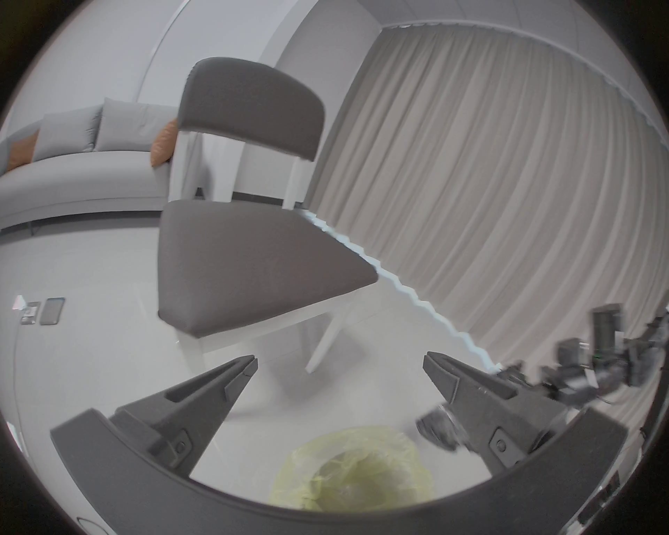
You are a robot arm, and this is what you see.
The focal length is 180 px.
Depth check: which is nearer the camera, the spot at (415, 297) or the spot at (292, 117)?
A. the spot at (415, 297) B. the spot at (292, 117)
B
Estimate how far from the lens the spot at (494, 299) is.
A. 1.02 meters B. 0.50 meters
A
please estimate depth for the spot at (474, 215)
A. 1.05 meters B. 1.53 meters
A
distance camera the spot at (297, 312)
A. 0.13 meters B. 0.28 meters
B
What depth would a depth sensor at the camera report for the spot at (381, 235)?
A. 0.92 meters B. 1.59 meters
B
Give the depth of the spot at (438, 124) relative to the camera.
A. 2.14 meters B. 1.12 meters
B
